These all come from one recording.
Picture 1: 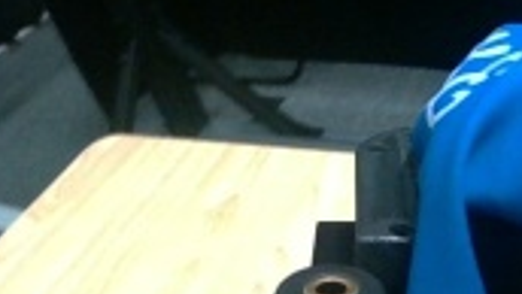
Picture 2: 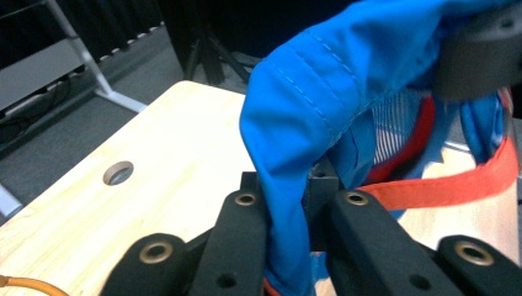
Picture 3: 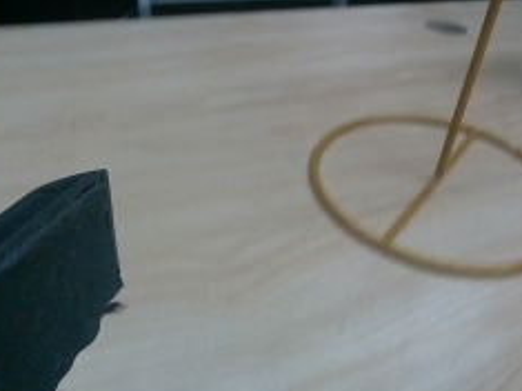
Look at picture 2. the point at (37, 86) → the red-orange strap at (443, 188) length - 72.0 inches
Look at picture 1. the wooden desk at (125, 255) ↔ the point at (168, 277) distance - 1.9 inches
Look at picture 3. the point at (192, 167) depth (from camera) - 11.9 inches
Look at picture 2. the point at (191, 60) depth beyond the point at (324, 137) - 54.2 inches
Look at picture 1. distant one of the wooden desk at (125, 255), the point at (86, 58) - the point at (86, 58)
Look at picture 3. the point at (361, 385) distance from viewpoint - 7.4 inches
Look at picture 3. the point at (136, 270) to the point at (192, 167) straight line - 3.4 inches
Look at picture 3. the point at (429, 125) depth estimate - 14.0 inches
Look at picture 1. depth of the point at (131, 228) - 21.1 inches
